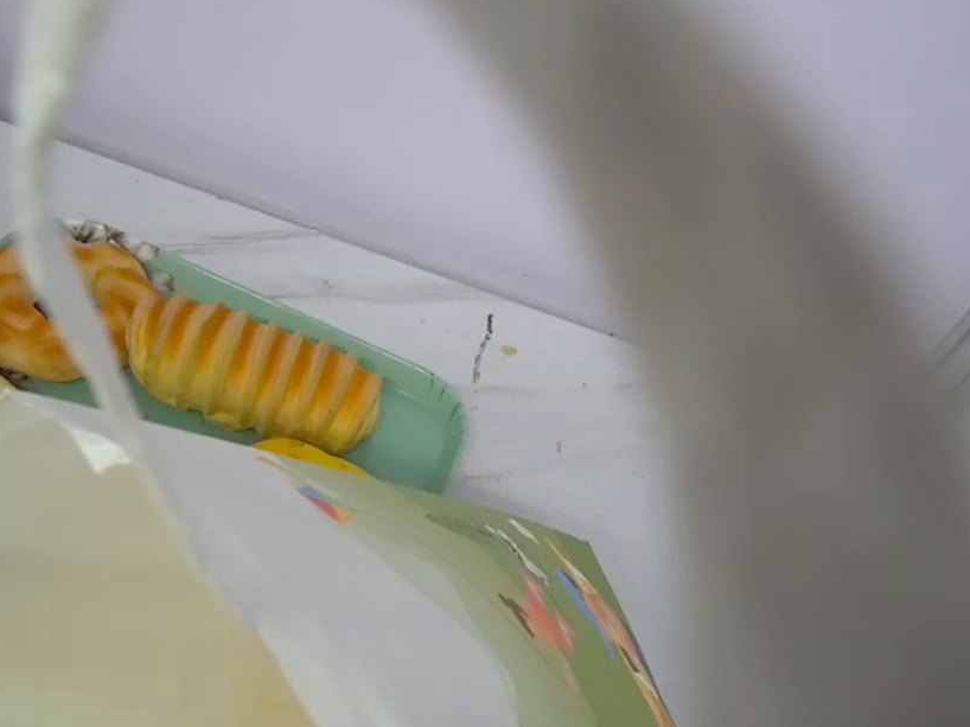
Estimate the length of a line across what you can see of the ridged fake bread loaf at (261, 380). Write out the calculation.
Physical size ≈ 14.4 cm
Opposite edges: (127, 329), (376, 424)
Size in the image = √((376 - 127)² + (424 - 329)²) = 267 px
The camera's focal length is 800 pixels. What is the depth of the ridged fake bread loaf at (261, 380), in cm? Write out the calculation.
Depth = focal length × physical size / size in the image = 800 × 14.4 / 267 = 43.1 cm
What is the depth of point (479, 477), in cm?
48.8
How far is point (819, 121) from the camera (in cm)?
50.3
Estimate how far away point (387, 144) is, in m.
0.570
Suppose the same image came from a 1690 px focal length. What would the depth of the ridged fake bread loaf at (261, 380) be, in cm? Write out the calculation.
Depth = focal length × physical size / size in the image = 1690 × 14.4 / 267 = 91.1 cm
